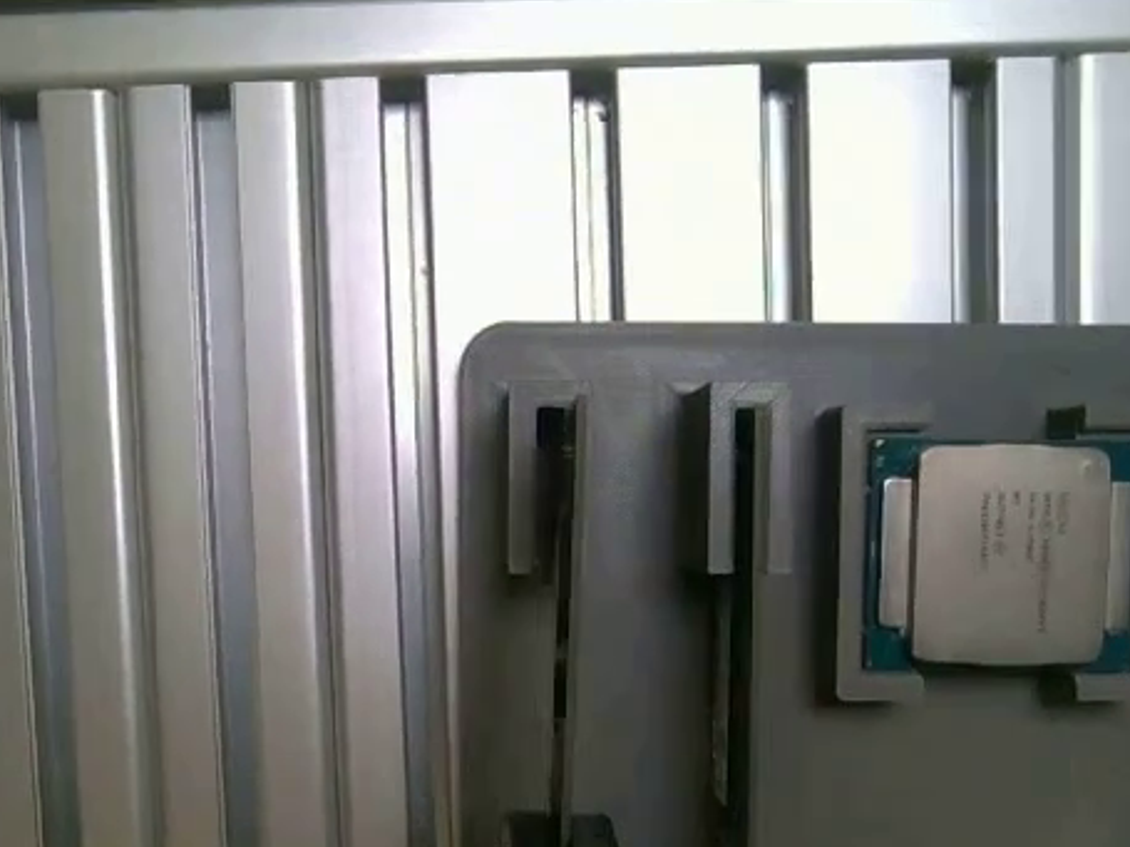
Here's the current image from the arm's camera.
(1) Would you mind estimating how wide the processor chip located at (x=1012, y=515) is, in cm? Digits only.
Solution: 4
